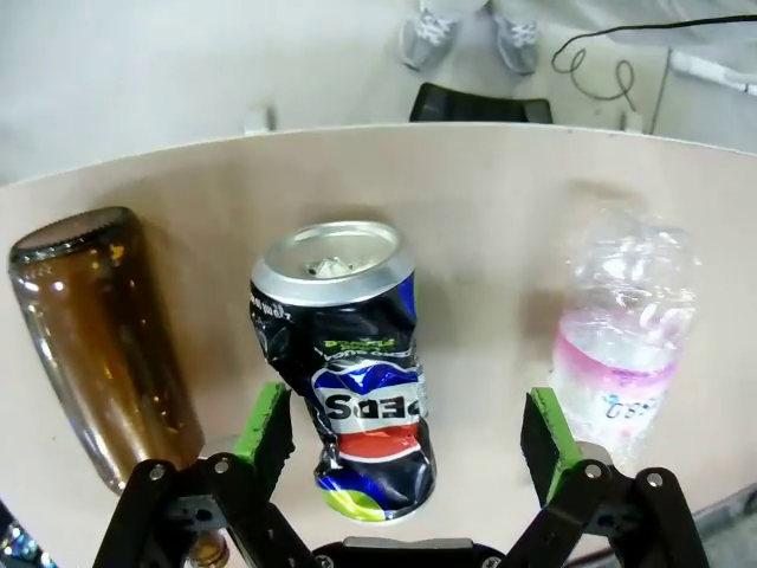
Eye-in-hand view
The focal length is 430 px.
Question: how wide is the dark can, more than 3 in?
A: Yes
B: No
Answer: B

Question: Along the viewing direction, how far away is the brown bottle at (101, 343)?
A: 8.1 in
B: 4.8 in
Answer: B

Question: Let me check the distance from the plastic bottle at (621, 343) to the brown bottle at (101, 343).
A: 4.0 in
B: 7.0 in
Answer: B

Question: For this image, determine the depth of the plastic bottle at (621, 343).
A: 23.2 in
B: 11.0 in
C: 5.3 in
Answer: C

